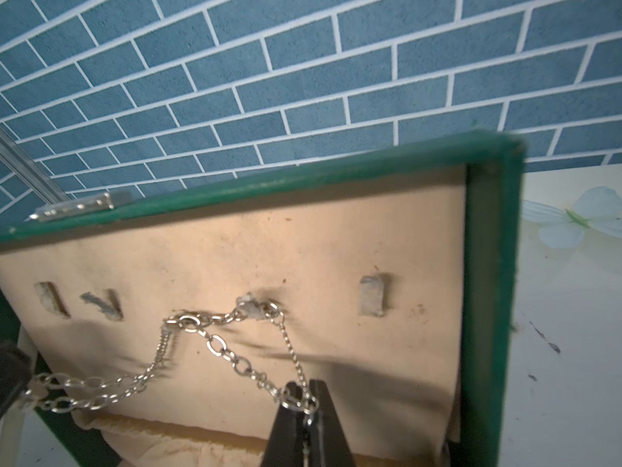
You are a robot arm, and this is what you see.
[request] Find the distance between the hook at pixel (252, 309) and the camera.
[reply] approx. 9.9 centimeters
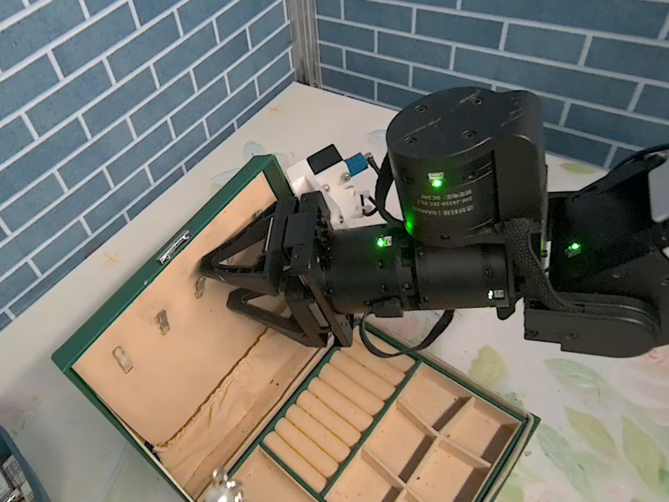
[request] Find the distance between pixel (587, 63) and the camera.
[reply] approx. 64.9 centimeters
